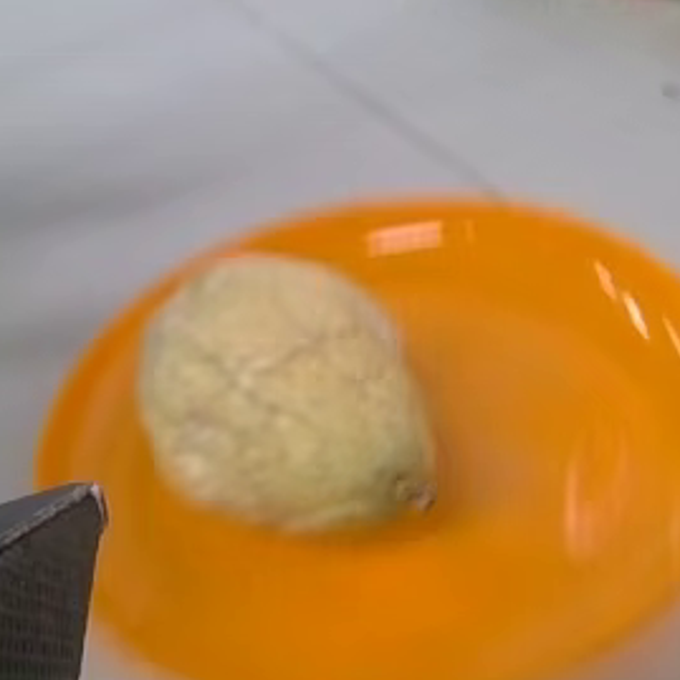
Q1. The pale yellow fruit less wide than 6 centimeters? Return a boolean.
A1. False

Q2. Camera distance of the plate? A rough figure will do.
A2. It's 30 centimeters away.

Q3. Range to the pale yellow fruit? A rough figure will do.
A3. It's roughly 25 centimeters from the lens.

